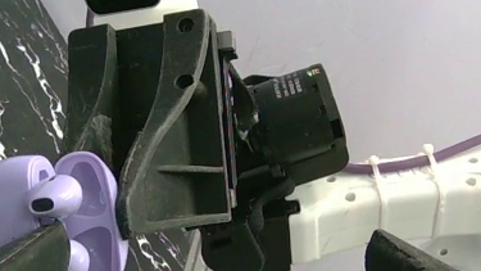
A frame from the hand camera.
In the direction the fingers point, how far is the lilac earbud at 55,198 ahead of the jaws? 0.2 inches
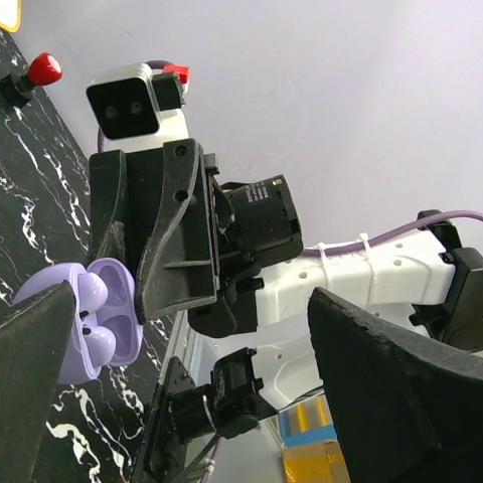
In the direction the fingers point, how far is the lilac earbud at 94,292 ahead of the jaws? 0.2 inches
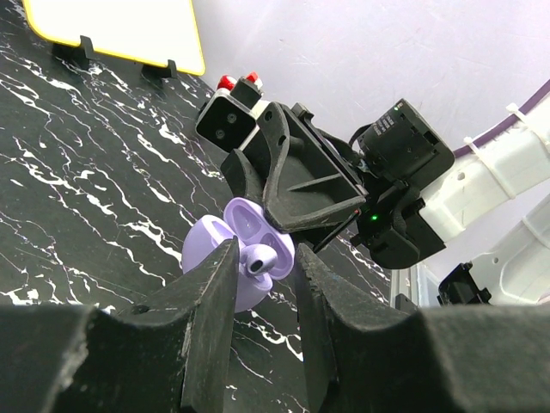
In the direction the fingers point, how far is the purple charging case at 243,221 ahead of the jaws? 0.8 inches
